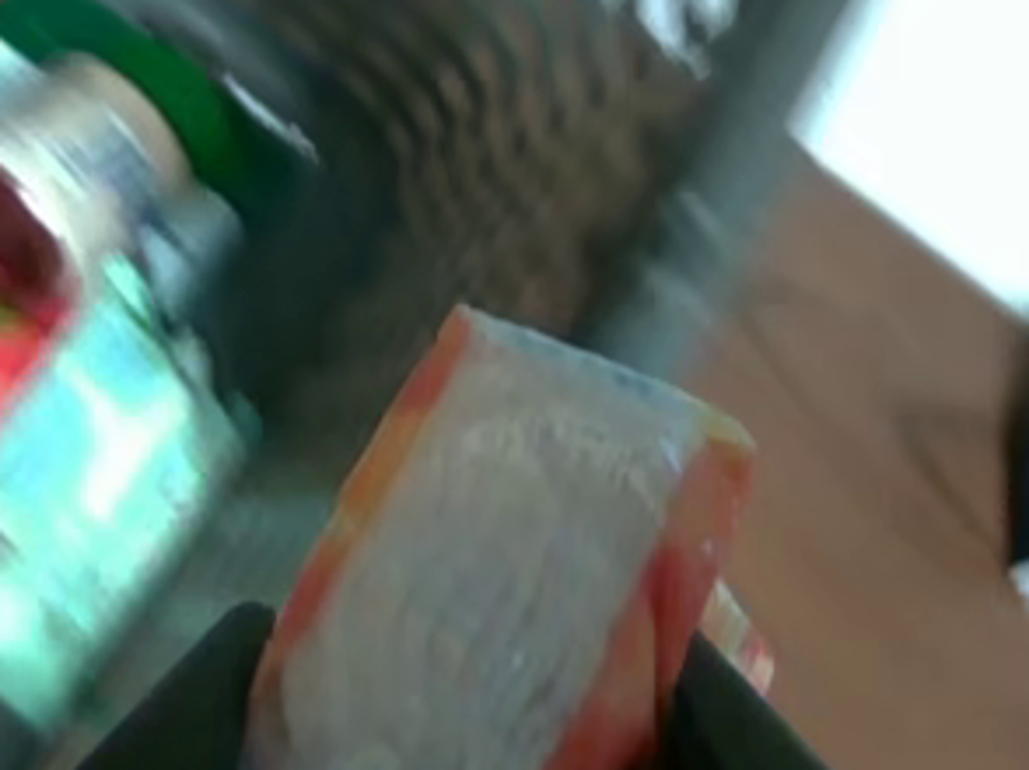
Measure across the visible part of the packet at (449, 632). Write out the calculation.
Physical size ~ 2.6 cm
Edges: (302, 575), (661, 716)
Apparent size = sqrt((661 - 302)**2 + (716 - 575)**2) = 386 px
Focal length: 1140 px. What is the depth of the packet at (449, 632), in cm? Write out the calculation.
Distance from the camera = focal length * physical size / apparent size = 1140 * 2.6 / 386 = 7.7 cm
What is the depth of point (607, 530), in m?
0.077
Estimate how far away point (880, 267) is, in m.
0.623
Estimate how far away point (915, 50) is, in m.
0.541
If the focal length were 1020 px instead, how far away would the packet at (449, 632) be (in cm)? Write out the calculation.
Distance from the camera = focal length * physical size / apparent size = 1020 * 2.6 / 386 = 6.9 cm
